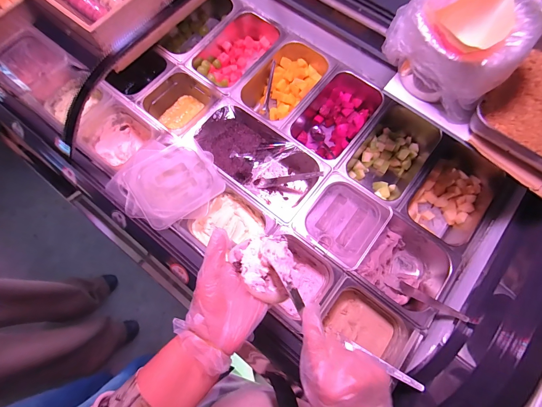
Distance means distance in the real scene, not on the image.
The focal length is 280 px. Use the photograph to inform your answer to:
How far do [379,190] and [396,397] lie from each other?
1.436 ft

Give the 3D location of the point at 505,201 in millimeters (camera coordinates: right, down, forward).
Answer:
(518, -5, 626)

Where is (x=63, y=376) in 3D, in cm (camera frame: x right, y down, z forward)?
(-79.7, 66.5, 108.8)

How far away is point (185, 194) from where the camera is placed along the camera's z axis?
615 millimetres

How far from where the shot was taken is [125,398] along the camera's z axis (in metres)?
0.29

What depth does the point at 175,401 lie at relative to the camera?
30.2 centimetres

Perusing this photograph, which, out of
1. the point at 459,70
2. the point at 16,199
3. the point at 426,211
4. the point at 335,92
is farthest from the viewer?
the point at 16,199

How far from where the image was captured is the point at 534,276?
0.46 m

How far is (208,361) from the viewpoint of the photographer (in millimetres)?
315

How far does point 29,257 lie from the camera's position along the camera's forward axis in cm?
142.1

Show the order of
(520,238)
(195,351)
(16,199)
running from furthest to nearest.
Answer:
1. (16,199)
2. (520,238)
3. (195,351)

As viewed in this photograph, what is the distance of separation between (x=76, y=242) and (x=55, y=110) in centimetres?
98.6

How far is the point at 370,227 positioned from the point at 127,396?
1.687 feet

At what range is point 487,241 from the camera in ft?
1.95

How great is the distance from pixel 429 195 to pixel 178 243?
24.34 inches

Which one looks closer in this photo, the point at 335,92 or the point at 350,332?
the point at 350,332

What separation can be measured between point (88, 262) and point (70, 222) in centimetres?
23.5

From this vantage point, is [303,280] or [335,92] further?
[335,92]

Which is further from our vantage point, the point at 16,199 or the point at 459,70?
the point at 16,199

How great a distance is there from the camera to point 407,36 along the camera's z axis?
44.8 centimetres

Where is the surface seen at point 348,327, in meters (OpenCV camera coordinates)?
(0.166, 0.265, 0.607)

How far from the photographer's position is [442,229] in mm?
696

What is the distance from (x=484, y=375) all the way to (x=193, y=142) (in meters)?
0.69
